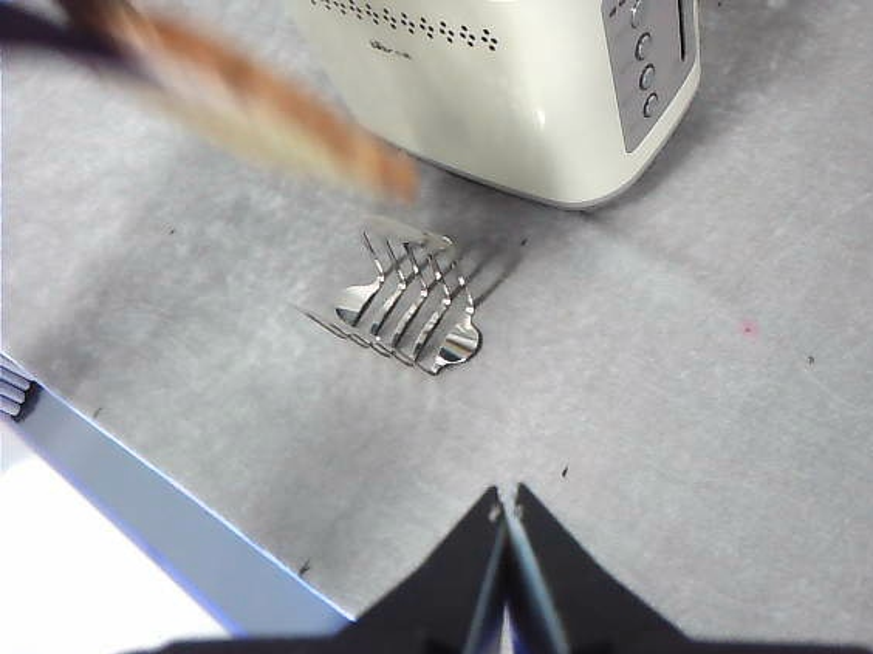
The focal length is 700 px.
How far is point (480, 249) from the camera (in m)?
0.47
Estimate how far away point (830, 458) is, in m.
0.35
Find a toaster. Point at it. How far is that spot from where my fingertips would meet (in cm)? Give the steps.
Where the fingertips would meet: at (513, 536), depth ≈ 12.3 cm
Toaster: at (548, 101), depth ≈ 36.5 cm
Forward = object depth - fingertip depth = 36.5 - 12.3 = 24.2 cm
Right of the fingertips ≈ 2.1 cm
Down from the fingertips ≈ -17.0 cm
Distance = √(forward² + right² + down²) = √(24.2² + 2.1² + (-17.0)²) = 29.6 cm
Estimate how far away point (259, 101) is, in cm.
28.6
